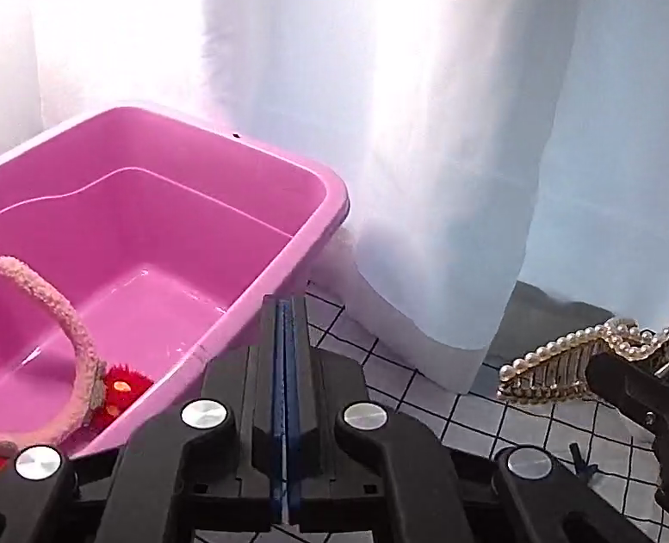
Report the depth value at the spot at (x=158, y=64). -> ~15.7 in
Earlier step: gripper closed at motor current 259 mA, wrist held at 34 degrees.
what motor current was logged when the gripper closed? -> 259 mA
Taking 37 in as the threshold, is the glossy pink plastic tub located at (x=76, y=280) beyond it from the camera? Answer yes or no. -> no
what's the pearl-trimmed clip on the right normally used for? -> It's normally used to hold hair in place.
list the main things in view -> pink tub, fuzzy headband-like loop with red flowers, pearl hair clip, white curtain, gripper, grid-lined surface
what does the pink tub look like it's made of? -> It looks like molded plastic.
